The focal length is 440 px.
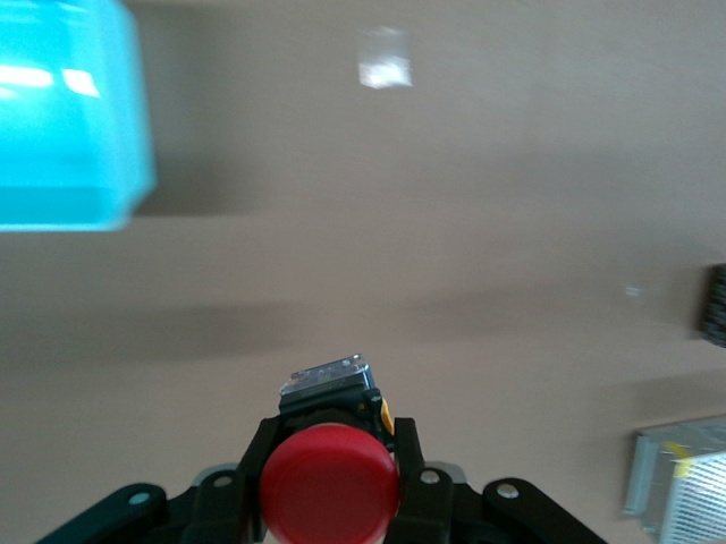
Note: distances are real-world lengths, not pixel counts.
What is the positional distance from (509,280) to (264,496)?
0.776 ft

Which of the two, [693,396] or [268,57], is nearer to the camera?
[268,57]

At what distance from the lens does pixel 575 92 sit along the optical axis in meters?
0.273

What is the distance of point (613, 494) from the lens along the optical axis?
0.399 m

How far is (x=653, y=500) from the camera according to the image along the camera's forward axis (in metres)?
0.374

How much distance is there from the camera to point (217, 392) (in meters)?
0.301

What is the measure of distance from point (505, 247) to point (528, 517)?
22.4cm

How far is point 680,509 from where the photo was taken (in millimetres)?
362

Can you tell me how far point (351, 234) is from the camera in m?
0.280

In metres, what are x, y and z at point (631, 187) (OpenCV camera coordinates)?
(0.183, -0.062, 0.301)

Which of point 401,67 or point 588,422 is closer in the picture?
point 401,67

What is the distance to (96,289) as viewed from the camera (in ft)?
0.871

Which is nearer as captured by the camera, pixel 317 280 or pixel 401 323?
pixel 317 280

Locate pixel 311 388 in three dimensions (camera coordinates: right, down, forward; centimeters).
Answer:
(-2.1, 4.3, 17.1)

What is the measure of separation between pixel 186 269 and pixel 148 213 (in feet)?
0.129

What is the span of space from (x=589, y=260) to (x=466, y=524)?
26.0 cm

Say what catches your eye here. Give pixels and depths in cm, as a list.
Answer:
- red cap [329,482]: 11.9 cm

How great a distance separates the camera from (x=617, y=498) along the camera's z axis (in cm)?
40.2
